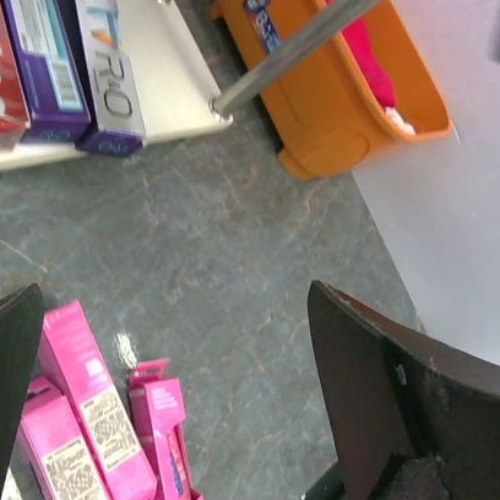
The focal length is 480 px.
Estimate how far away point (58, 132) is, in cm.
37.3
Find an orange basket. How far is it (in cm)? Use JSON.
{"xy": [329, 118], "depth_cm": 62.9}
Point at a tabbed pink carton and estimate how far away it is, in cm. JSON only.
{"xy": [52, 439], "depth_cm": 33.9}
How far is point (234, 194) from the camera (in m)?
0.620
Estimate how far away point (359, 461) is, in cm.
10.5
